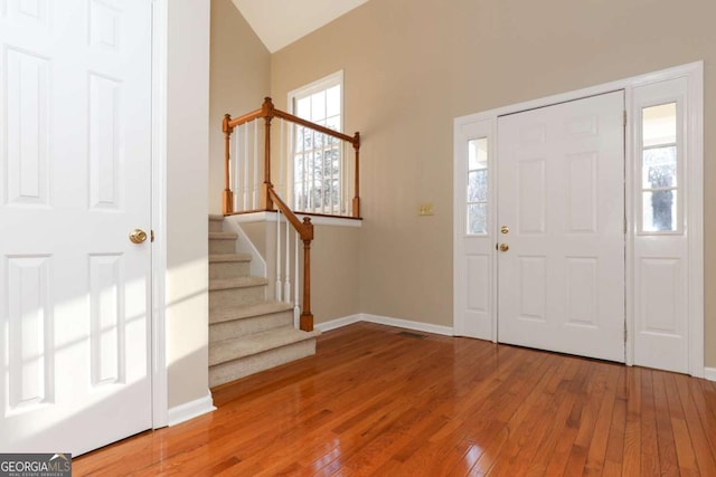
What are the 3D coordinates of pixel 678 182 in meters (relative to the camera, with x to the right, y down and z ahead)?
(2.22, -0.39, 2.49)

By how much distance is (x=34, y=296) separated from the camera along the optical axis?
1.39 m

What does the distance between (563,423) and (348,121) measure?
3.63 m

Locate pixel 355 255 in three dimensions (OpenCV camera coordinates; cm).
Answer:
(-3, 19, 414)

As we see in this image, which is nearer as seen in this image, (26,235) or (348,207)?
(26,235)

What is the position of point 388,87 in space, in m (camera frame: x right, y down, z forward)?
(0.34, -1.67, 3.96)

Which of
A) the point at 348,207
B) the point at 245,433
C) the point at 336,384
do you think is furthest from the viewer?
the point at 348,207

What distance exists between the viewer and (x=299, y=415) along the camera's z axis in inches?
74.8

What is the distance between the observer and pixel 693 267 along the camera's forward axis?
2.43 m

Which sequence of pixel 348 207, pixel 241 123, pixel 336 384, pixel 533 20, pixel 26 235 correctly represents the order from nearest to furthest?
pixel 26 235, pixel 336 384, pixel 533 20, pixel 241 123, pixel 348 207

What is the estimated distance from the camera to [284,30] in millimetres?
4918

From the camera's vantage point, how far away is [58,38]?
4.71 ft

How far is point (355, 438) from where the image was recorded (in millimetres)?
1666

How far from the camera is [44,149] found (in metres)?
1.41

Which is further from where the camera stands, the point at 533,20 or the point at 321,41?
the point at 321,41

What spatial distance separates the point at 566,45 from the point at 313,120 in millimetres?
2962

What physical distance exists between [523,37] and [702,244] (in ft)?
6.91

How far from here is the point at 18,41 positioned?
1.34m

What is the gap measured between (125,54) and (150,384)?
1.54 meters

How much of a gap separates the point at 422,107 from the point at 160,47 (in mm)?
2592

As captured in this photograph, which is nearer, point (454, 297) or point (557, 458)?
point (557, 458)

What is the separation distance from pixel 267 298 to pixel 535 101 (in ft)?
9.36

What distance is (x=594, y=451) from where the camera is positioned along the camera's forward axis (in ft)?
5.10
